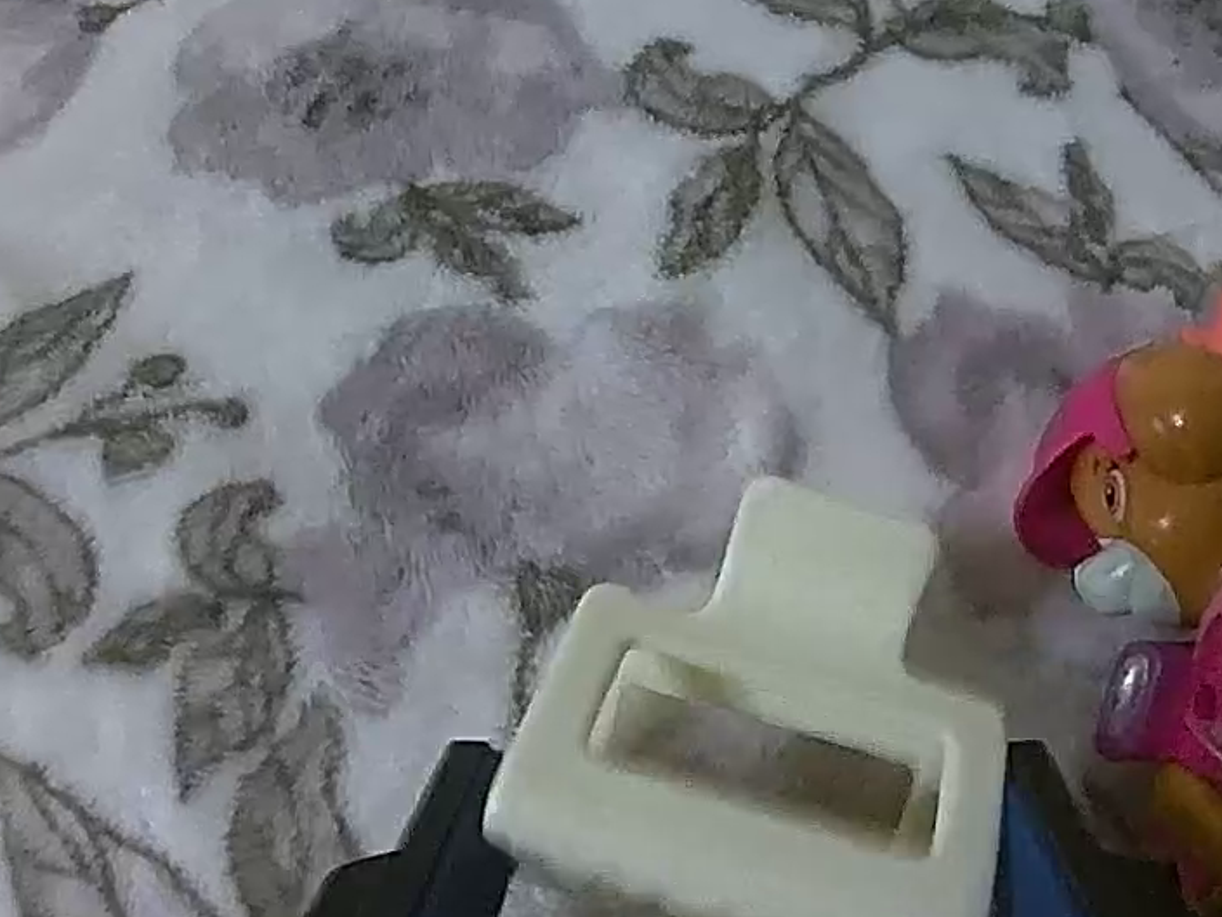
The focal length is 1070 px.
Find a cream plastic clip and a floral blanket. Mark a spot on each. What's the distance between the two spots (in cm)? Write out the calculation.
Cream plastic clip: pixel (794, 645), depth ≈ 12.0 cm
Floral blanket: pixel (205, 103), depth ≈ 16.0 cm
Gap in the image plane ≈ 13.0 cm
Depth gap = 16.0 - 12.0 = 4.0 cm
Distance = sqrt(gap in the image plane^2 + depth gap^2) = sqrt(13.0^2 + 4.0^2) = 13.6 cm
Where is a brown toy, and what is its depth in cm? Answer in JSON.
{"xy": [1160, 487], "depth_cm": 12.8}
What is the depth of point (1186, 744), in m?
0.124
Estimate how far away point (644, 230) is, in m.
0.164
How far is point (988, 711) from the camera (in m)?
0.118
